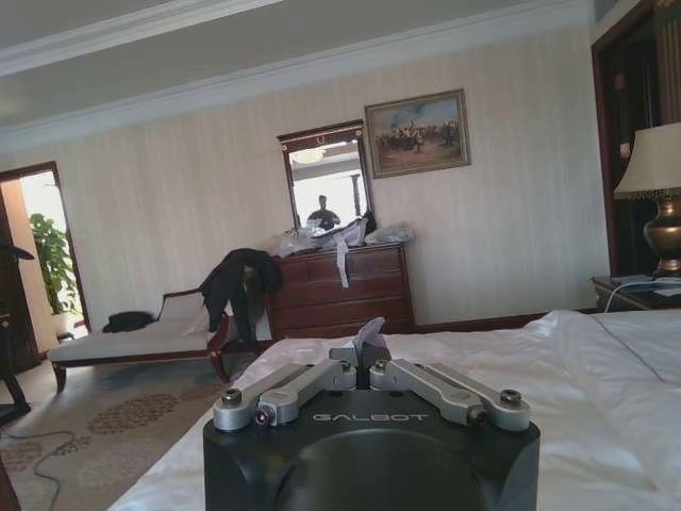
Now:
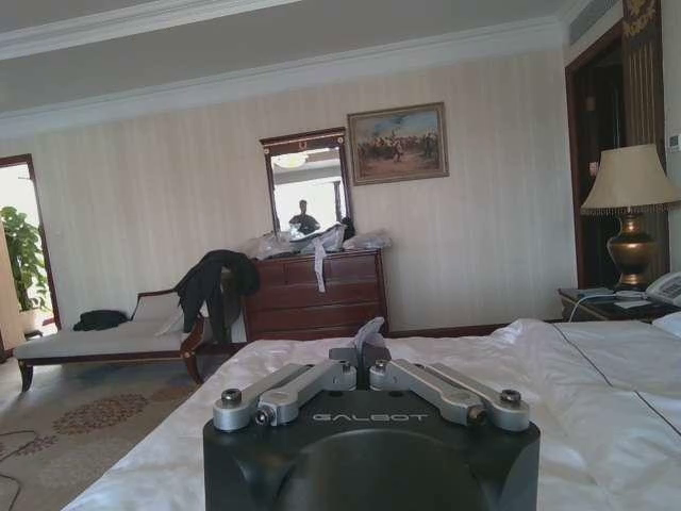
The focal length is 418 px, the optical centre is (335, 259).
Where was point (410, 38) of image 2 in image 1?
[426, 25]
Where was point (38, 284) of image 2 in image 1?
[68, 288]
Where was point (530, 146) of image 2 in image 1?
[555, 130]
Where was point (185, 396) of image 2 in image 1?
[213, 395]
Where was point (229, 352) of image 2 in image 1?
[254, 351]
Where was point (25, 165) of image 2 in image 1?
[50, 172]
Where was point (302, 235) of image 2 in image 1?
[323, 231]
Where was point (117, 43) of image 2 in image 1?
[133, 46]
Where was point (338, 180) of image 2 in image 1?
[358, 173]
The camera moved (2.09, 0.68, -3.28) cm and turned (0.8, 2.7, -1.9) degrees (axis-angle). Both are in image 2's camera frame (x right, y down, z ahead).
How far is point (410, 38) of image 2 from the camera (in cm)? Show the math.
Same point in image 1: (426, 25)
Lens distortion: small
With the camera's turn undone = (426, 25) rotated by (-0.8, -2.7, 1.9) degrees = (412, 38)
Disparity in x = 412 - 410 = 2 px, too small to triangulate
Estimated depth: about 339.0 cm
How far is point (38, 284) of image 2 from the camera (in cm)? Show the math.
Same point in image 1: (68, 288)
Lens distortion: small
With the camera's turn undone = (68, 288) rotated by (-0.8, -2.7, 1.9) degrees = (38, 285)
Disparity in y = 285 - 284 = 1 px, too small to triangulate
Estimated depth: about 542.6 cm
